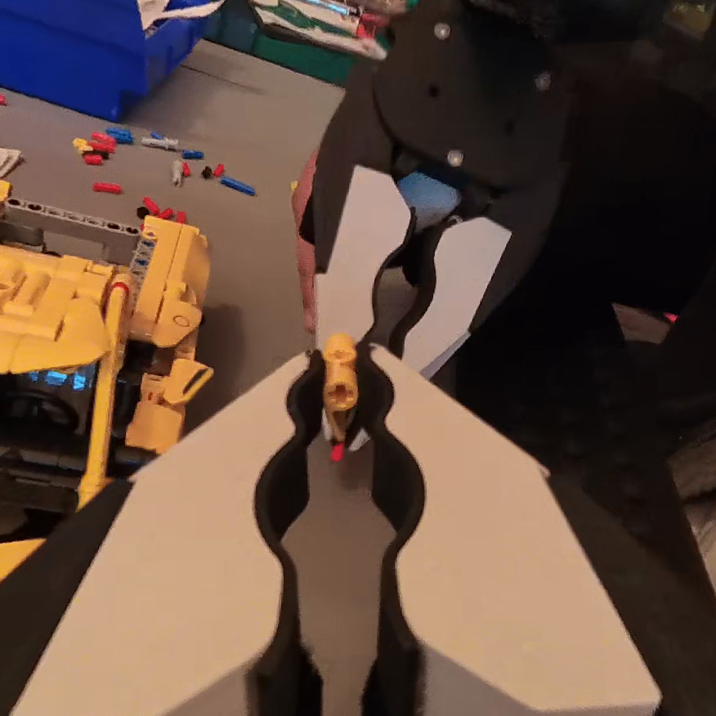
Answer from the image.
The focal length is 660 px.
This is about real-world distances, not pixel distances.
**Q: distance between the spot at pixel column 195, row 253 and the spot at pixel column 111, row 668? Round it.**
approximately 24 centimeters

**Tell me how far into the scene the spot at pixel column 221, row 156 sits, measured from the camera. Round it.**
approximately 50 centimeters

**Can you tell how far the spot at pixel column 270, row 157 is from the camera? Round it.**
approximately 53 centimeters

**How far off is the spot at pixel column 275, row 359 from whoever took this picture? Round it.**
approximately 32 centimeters

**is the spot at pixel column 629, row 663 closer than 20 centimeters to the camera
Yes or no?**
yes

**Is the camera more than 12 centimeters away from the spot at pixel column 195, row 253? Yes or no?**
yes

